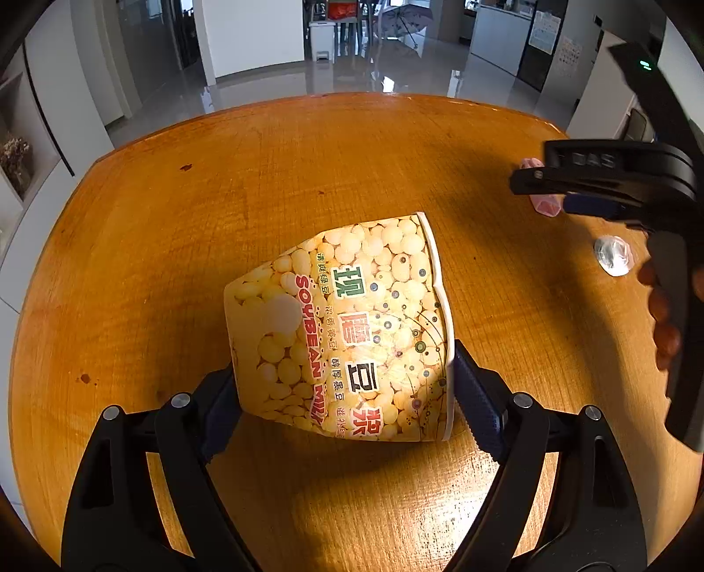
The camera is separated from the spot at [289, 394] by 3.1 inches.
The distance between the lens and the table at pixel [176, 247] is 6.4 inches.
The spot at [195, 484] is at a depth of 1.5 inches.
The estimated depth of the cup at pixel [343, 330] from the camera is 3.4 inches.
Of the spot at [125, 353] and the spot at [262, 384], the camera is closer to the spot at [262, 384].
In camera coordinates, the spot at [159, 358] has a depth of 4.8 inches.
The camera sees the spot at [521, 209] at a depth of 7.7 inches.
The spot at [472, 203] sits 7.6 inches from the camera.
